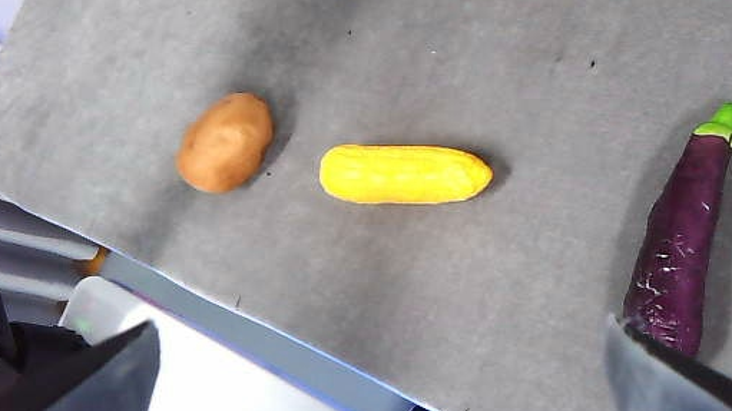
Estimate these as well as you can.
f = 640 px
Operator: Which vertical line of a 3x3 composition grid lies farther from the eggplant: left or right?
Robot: left
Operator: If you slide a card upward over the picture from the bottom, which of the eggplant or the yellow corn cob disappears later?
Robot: the yellow corn cob
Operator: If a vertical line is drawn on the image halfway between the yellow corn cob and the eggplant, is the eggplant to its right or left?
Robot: right
